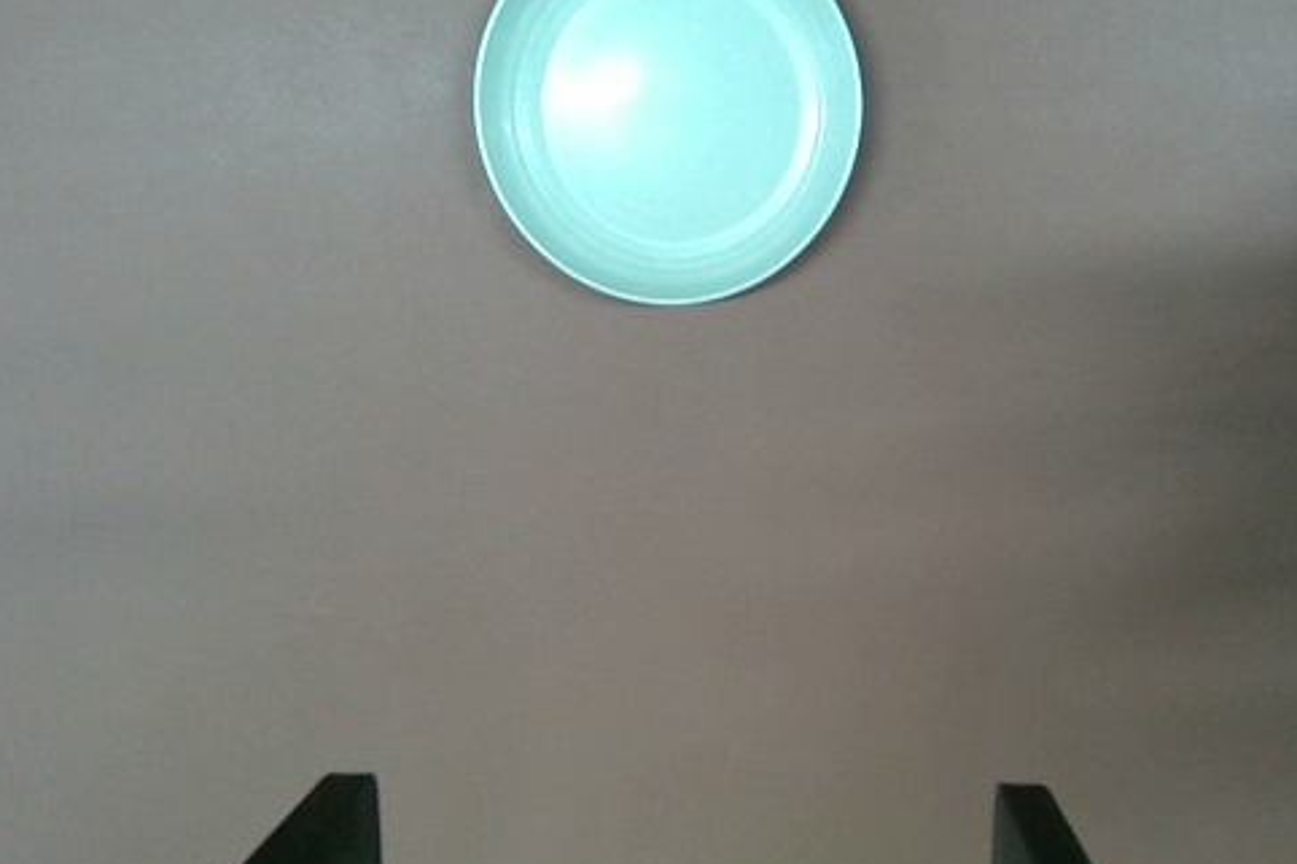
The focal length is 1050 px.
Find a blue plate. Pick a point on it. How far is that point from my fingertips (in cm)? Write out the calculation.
Where the fingertips would meet: at (688, 834), depth ~ 16.4 cm
Blue plate: at (671, 103), depth ~ 55.3 cm
Forward = object depth - fingertip depth = 55.3 - 16.4 = 38.9 cm
Right of the fingertips ~ -3.3 cm
Down from the fingertips ~ -24.0 cm
Distance = sqrt(forward**2 + right**2 + down**2) = sqrt(38.9**2 + (-3.3)**2 + (-24.0)**2) = 45.8 cm
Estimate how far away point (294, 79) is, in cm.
55.8
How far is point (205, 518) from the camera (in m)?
0.626
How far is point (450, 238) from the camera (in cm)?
57.9
